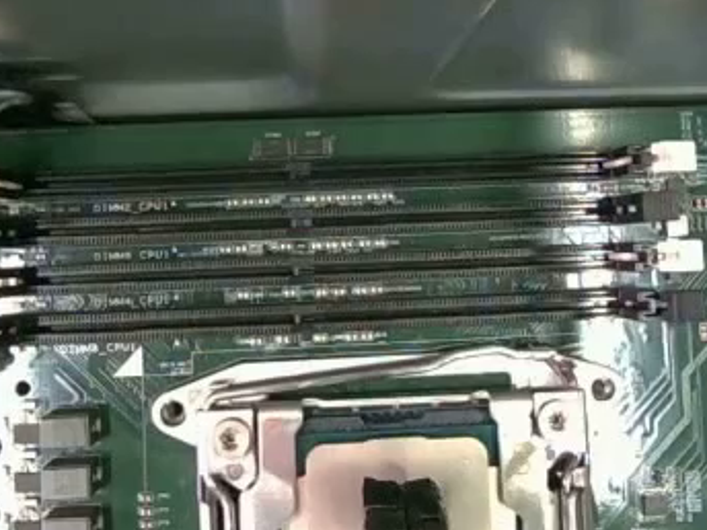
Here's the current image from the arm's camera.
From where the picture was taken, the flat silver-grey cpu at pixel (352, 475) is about 0.17 metres away.
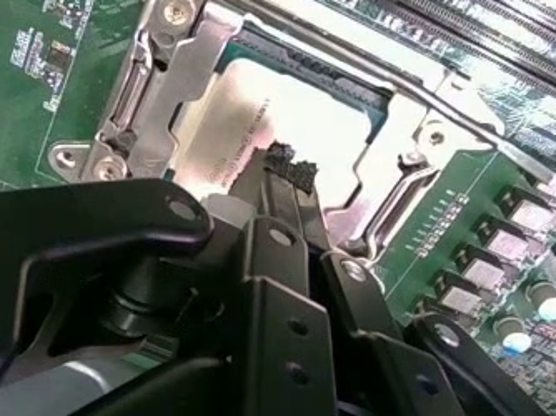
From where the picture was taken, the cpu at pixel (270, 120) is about 0.16 metres away.
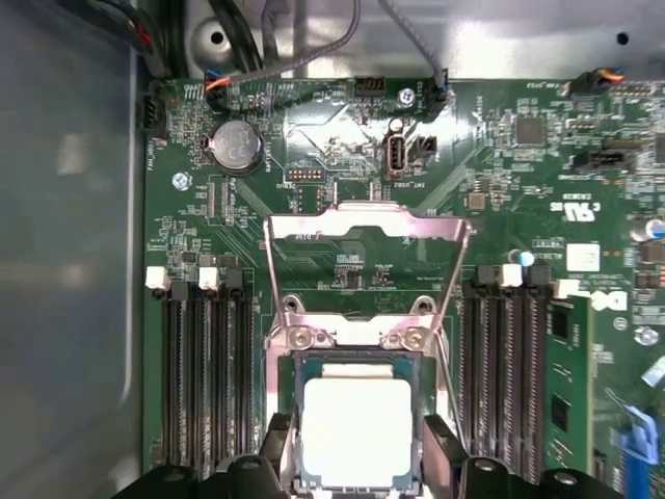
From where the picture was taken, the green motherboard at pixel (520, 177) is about 0.17 metres away.
